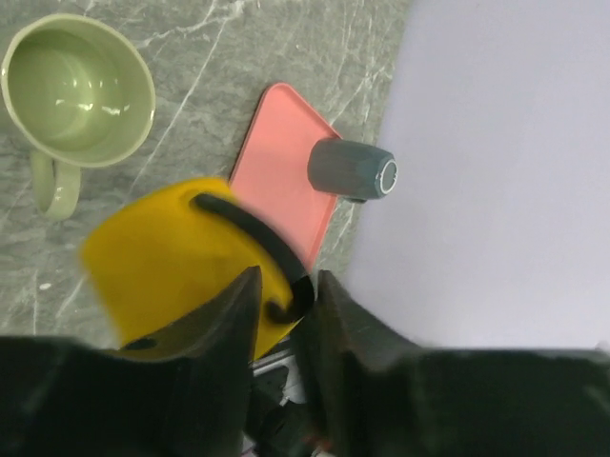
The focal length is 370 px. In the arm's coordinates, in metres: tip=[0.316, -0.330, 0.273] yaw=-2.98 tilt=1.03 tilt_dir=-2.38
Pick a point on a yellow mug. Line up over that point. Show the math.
Yellow mug: pixel (168, 270)
Where the gripper would land: (83, 198)
Error right in the picture ≈ -0.026 m (measured parallel to the ground, though from here the point appears right of the landing spot)
Error up in the picture ≈ -0.001 m
Picture right, in the arm's axes = (cos(yaw), sin(yaw)) = (cos(-2.98), sin(-2.98)) = (-0.987, -0.161)
Picture up, in the arm's axes = (-sin(yaw), cos(yaw)) = (0.161, -0.987)
Move = error right · picture right + error up · picture up = -0.026 · (-0.987, -0.161) + (-0.001) · (0.161, -0.987) = (0.026, 0.005) m
New position = tip + move = (0.316, -0.330) + (0.026, 0.005) = (0.342, -0.325) m
Distance to move = √(0.026² + 0.005²) = 0.026 m
Lined up already (within 0.02 m)? 0.026 ≥ 0.02, so no
